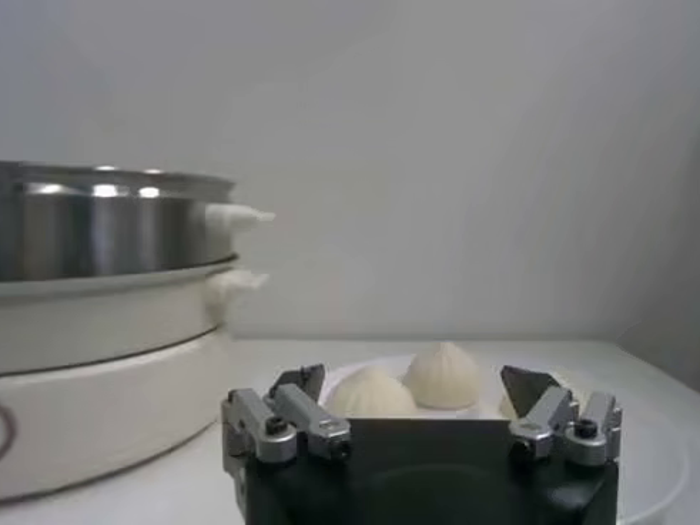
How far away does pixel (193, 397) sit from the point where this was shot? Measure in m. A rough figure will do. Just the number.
0.40
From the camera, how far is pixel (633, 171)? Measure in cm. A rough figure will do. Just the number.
67
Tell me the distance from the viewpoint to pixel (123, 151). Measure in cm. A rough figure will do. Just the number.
68
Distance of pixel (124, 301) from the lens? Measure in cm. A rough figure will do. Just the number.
34
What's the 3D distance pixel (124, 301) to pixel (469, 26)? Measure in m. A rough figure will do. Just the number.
0.57
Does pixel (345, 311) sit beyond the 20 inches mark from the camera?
Yes
